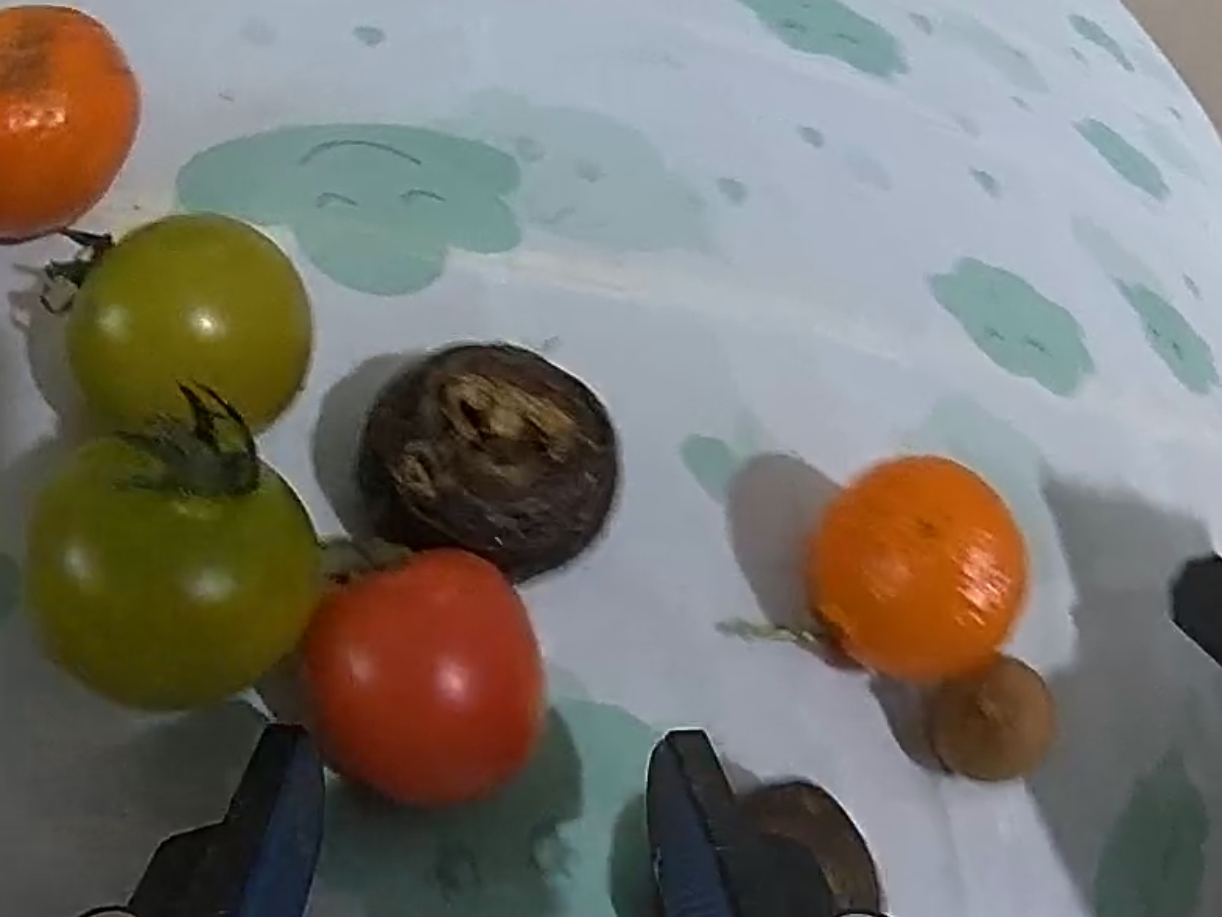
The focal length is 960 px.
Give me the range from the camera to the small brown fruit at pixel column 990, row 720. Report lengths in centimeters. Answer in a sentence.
Relative to the camera, the small brown fruit at pixel column 990, row 720 sits at a depth of 14.7 cm.
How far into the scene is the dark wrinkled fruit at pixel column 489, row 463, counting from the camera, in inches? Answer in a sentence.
From where the picture was taken, the dark wrinkled fruit at pixel column 489, row 463 is about 5.2 in away.
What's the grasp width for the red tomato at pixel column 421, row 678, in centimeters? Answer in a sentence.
The red tomato at pixel column 421, row 678 is approximately 3.1 cm in width.
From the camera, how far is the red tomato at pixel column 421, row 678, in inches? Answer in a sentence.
The camera is separated from the red tomato at pixel column 421, row 678 by 4.4 in.
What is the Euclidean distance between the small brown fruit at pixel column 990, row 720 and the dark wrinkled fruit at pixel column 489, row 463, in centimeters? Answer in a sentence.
A straight line from the small brown fruit at pixel column 990, row 720 to the dark wrinkled fruit at pixel column 489, row 463 would be 9.9 cm long.
